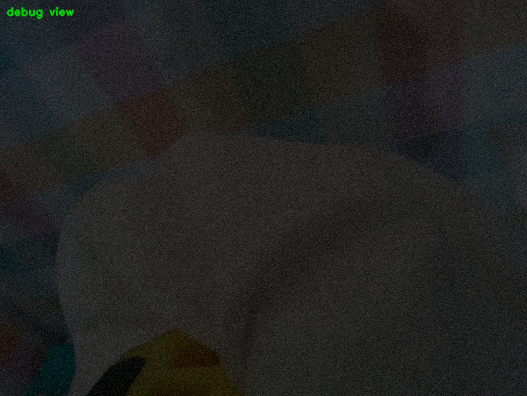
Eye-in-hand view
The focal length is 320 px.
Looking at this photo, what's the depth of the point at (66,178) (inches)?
21.3 inches.
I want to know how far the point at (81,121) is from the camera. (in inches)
18.6 inches.
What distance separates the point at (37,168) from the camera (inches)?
21.1 inches.
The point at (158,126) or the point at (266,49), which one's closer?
The point at (266,49).
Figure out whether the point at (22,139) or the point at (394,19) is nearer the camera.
The point at (394,19).
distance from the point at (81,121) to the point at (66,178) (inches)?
4.8 inches.
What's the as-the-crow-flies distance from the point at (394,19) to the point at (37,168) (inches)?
22.4 inches.
